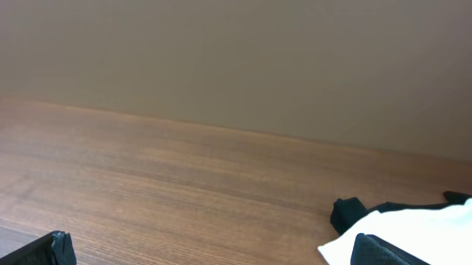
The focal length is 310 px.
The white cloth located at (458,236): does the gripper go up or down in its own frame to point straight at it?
Down
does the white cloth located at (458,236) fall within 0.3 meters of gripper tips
No
